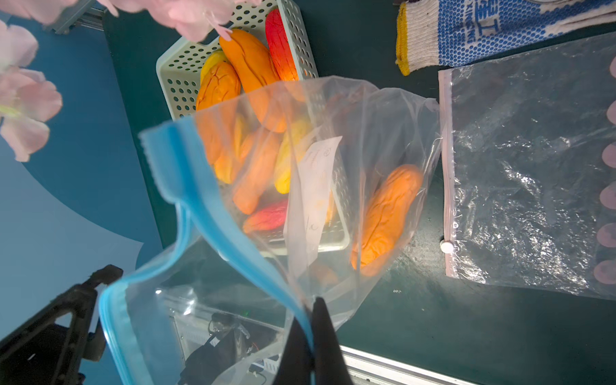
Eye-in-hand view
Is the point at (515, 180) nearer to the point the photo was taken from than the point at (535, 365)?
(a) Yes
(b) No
(a)
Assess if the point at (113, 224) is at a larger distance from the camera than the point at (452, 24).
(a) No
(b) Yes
(b)
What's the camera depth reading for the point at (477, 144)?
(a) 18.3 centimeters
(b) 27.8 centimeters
(b)
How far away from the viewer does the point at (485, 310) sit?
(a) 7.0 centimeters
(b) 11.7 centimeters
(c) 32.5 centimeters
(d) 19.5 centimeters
(c)
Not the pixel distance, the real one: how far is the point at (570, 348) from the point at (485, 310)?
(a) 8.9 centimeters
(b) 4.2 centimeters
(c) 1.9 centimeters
(a)
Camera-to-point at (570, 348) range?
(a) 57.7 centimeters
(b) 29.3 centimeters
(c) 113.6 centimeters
(b)
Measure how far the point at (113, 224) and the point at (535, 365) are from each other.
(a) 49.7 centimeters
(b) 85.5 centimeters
(b)
